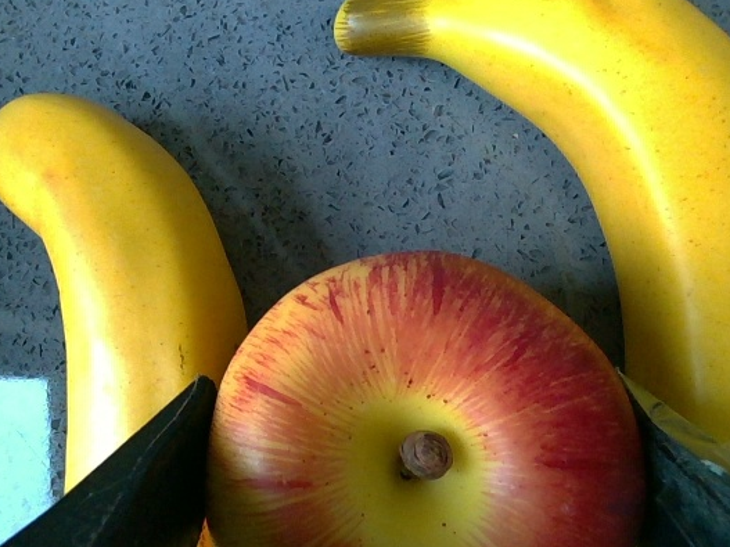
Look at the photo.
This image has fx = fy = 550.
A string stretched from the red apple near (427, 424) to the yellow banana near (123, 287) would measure 6.8 centimeters.
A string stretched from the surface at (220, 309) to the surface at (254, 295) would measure 3.3 centimeters.
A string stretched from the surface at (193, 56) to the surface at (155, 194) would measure 7.0 centimeters.
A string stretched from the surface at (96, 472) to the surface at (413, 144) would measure 11.5 centimeters.
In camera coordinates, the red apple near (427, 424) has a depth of 7.5 centimeters.
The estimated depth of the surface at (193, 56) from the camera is 16.6 centimeters.
